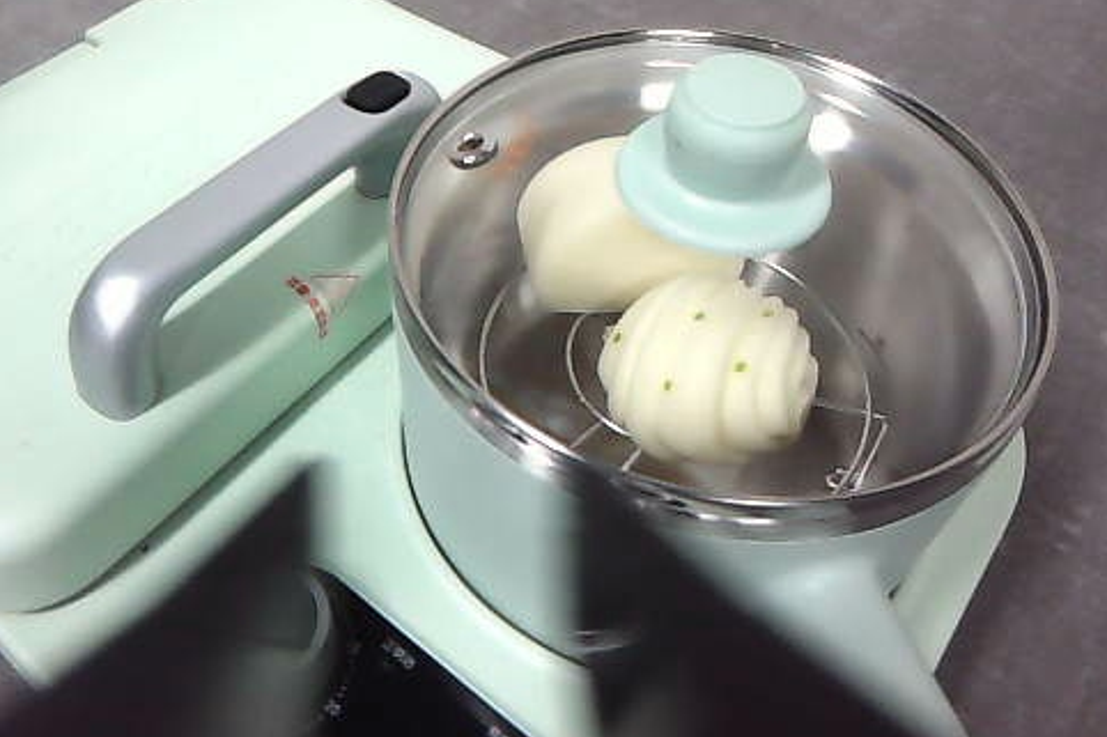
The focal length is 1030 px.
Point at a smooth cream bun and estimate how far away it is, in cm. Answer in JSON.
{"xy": [586, 216], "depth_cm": 28.7}
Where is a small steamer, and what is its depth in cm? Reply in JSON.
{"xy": [720, 453], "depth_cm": 25.5}
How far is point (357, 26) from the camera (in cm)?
41.0
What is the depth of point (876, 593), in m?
0.216
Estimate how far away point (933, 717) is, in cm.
19.5
